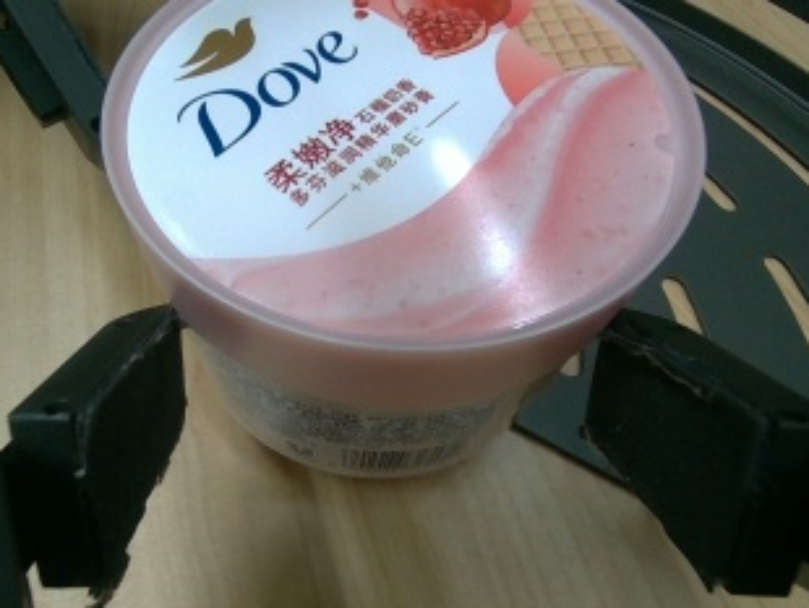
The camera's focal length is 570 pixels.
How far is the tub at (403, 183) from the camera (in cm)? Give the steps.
Physical size ≈ 6.6 cm
Edges: (139, 238), (677, 238)
Apparent size = 677 - 139 = 538 px
Depth = focal length · physical size / apparent size = 570 · 6.6 / 538 = 7.0 cm
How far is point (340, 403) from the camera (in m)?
0.079
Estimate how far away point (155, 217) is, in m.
0.071
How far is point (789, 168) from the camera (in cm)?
21.1
